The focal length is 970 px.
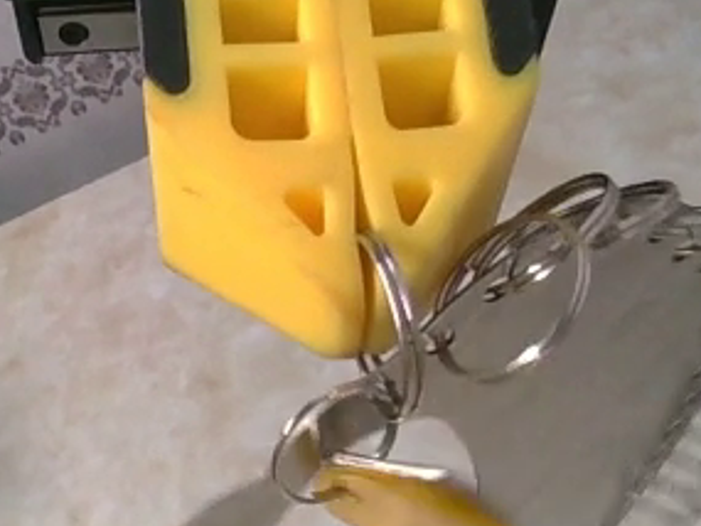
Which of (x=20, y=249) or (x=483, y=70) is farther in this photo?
(x=20, y=249)

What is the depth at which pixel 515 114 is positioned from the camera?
125 mm

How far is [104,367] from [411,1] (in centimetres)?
53.3

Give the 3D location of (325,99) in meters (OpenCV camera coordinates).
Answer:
(-0.003, -0.021, 0.122)

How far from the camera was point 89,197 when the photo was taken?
77.0cm

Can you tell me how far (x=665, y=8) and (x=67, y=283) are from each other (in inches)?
18.52

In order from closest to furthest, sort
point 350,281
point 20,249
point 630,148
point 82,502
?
1. point 350,281
2. point 82,502
3. point 630,148
4. point 20,249

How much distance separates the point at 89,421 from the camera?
59.3cm

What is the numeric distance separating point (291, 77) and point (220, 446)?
45.0cm

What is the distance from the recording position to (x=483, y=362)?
129 mm

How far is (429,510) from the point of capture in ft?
0.417

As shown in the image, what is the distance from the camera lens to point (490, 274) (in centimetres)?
12.6

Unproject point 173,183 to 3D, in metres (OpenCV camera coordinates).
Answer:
(-0.023, -0.010, 0.124)

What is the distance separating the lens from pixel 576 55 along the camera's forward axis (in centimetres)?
70.8

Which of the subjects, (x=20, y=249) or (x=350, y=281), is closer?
(x=350, y=281)

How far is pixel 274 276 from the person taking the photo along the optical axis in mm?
121

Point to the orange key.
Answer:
[448, 514]

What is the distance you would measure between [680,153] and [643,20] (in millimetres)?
148
